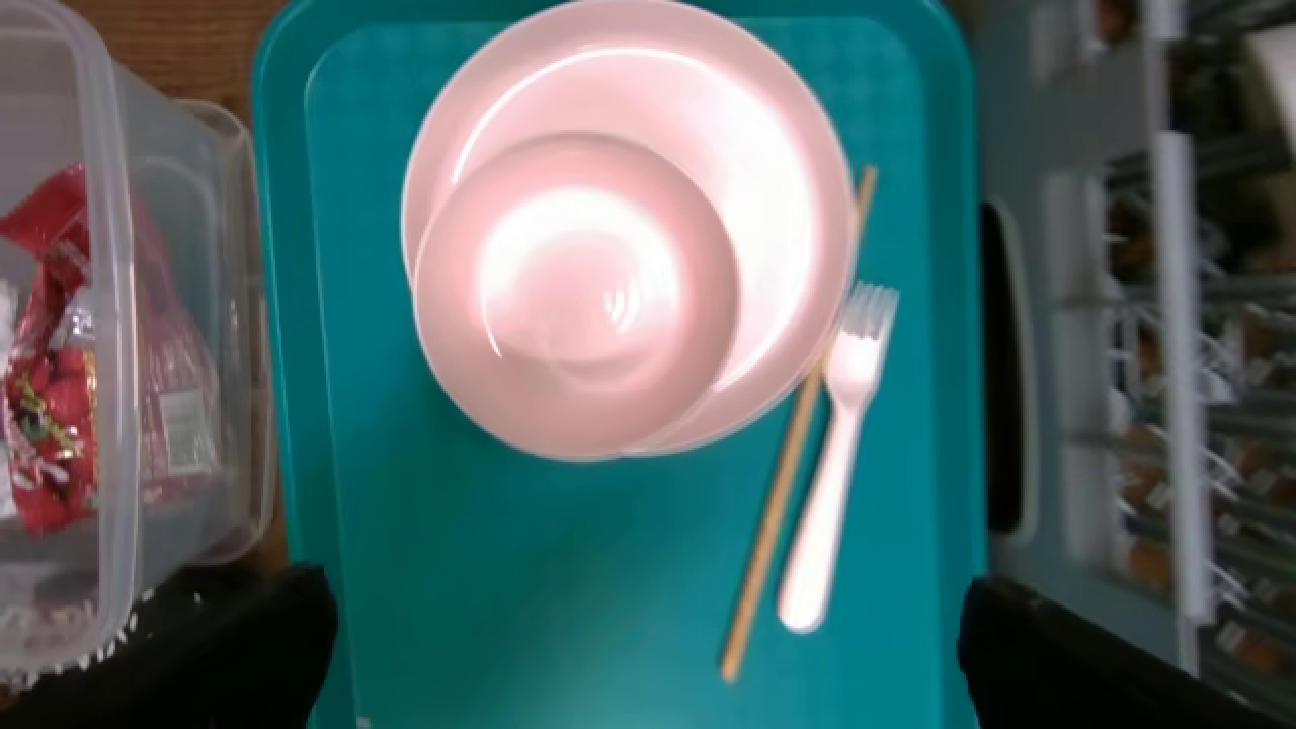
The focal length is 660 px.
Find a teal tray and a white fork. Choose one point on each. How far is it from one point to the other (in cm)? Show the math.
Teal tray: at (537, 576), depth ≈ 29.2 cm
White fork: at (853, 371), depth ≈ 29.3 cm
Gap in the image plane ≈ 16.7 cm
Depth gap = 29.3 - 29.2 = 0.1 cm
Total distance = sqrt(gap in the image plane^2 + depth gap^2) = sqrt(16.7^2 + 0.1^2) = 16.7 cm
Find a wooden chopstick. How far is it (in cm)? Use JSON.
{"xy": [806, 397], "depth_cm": 29.5}
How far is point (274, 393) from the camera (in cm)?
26.3
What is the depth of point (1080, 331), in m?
0.246
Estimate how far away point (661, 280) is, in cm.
28.3
